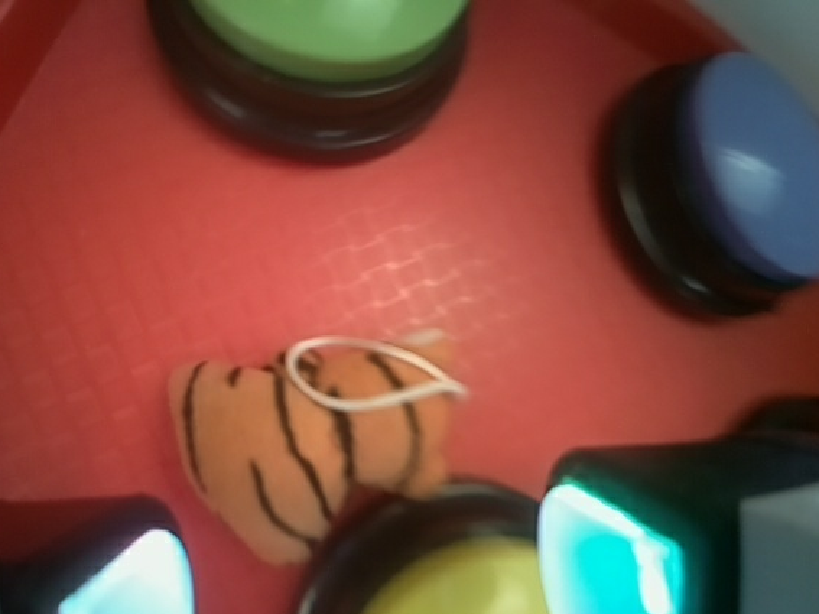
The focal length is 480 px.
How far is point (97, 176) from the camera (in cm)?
11.5
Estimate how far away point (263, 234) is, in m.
0.12
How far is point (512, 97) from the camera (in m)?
0.14
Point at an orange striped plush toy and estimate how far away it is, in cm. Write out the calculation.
Location: (278, 439)
Edges: (188, 474), (448, 420)
Span in the image = √((448 − 188)² + (474 − 420)²) = 266 px
Physical span ≈ 5.2 cm
Depth = focal length × physical span / span in the image = 480 × 5.2 / 266 = 9.4 cm
